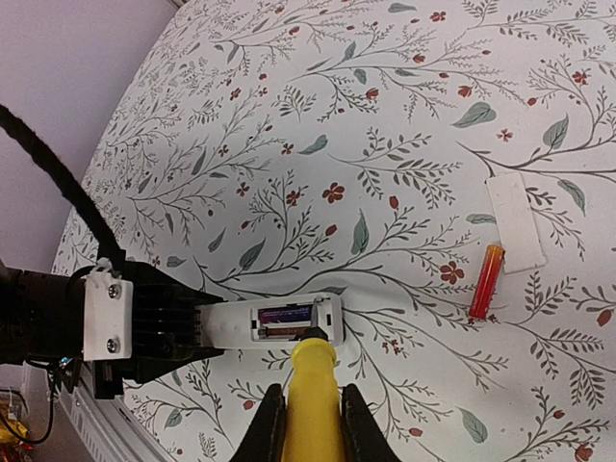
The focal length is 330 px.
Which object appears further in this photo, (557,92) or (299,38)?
(299,38)

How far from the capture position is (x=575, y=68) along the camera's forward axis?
0.563 ft

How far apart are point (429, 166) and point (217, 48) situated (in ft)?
1.234

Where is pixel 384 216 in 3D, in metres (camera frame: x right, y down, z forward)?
(0.051, -0.009, 0.219)

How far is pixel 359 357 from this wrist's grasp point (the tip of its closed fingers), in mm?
112

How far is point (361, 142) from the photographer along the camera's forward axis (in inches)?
9.67

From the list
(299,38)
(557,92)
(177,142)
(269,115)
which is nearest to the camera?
(557,92)

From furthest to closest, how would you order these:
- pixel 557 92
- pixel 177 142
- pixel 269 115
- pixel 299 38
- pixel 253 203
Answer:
pixel 177 142 → pixel 299 38 → pixel 269 115 → pixel 253 203 → pixel 557 92

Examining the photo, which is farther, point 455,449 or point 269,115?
point 269,115

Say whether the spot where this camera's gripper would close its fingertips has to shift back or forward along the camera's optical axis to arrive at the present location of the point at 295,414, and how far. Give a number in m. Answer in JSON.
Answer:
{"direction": "back", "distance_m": 0.019}

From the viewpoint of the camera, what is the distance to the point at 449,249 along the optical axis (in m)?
0.190

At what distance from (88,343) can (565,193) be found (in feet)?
0.943

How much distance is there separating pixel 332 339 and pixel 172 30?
0.686 metres

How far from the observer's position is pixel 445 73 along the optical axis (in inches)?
8.95

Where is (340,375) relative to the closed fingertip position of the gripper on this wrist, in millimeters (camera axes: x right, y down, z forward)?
(18, 43, 105)

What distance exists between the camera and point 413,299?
19.2cm

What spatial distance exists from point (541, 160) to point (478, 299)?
10.1 centimetres

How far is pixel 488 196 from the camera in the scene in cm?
18.7

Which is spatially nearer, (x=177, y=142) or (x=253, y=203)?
(x=253, y=203)

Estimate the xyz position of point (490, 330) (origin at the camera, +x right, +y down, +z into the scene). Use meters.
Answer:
(0.104, 0.058, 0.163)

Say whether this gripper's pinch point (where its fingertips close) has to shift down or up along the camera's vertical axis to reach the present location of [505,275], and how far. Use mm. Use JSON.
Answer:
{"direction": "up", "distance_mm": 25}

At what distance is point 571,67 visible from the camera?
0.174m

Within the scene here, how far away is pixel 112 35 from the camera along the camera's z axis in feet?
1.789

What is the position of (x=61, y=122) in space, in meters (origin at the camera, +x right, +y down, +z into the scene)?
(-0.500, -0.214, 0.506)

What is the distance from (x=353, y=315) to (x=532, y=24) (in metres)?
0.283

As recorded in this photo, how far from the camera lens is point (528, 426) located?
0.133m

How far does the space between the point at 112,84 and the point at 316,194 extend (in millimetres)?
618
